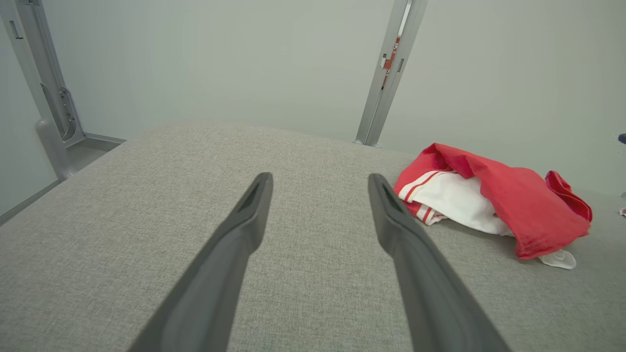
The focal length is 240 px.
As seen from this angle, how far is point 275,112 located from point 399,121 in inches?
15.05

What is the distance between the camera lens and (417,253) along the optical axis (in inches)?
2.66

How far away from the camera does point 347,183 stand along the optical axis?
0.318 metres

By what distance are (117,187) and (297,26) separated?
22.04 inches

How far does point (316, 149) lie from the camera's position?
15.55 inches

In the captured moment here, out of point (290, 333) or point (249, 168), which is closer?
point (290, 333)

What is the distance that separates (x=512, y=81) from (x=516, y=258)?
0.605 metres

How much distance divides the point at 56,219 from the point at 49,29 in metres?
0.841

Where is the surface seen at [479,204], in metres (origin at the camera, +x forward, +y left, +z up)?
(0.285, -0.202, -0.044)

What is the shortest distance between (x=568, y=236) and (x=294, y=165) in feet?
1.040

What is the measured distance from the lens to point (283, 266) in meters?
0.206

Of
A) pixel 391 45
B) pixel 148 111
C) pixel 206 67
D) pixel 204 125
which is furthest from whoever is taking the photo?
pixel 148 111

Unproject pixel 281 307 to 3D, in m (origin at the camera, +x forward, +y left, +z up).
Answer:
(0.180, 0.023, -0.106)

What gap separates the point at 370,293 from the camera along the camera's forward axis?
19.9 centimetres

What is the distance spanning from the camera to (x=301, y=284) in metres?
0.196

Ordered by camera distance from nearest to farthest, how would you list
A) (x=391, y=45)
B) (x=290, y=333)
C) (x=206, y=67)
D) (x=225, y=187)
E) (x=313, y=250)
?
(x=290, y=333)
(x=313, y=250)
(x=225, y=187)
(x=391, y=45)
(x=206, y=67)

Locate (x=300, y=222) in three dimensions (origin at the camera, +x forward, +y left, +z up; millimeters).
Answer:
(249, 12, -57)

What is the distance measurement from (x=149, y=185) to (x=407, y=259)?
29.0cm

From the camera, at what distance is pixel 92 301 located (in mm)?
163

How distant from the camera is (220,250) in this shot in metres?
0.069

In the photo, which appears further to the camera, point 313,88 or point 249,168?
point 313,88

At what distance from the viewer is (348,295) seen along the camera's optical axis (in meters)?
0.195
